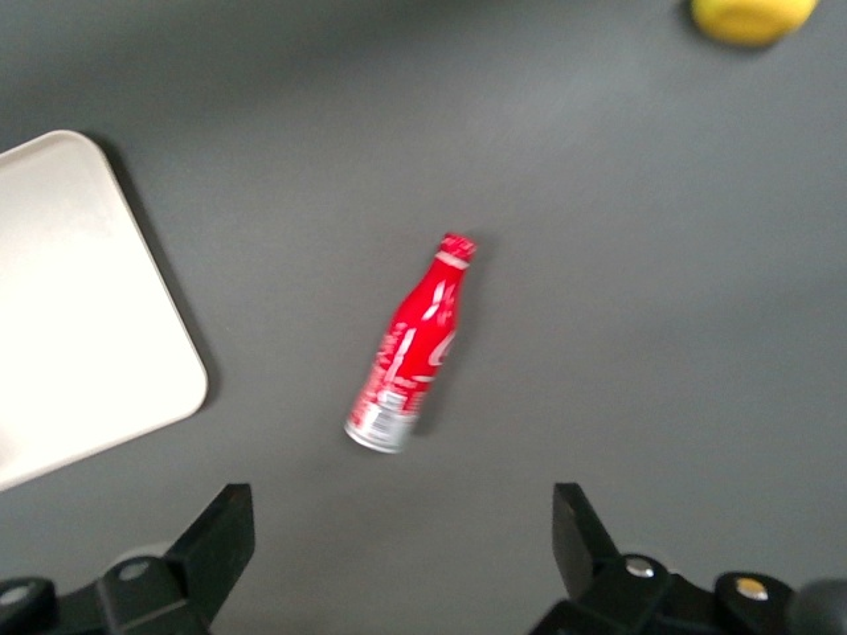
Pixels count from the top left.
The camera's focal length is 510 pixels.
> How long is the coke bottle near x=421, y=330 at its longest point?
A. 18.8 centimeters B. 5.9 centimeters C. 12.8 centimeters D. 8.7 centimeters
A. 18.8 centimeters
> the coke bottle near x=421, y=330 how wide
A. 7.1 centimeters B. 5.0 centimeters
B. 5.0 centimeters
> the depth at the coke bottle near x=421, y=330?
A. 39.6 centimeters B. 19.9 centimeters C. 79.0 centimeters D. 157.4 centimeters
A. 39.6 centimeters
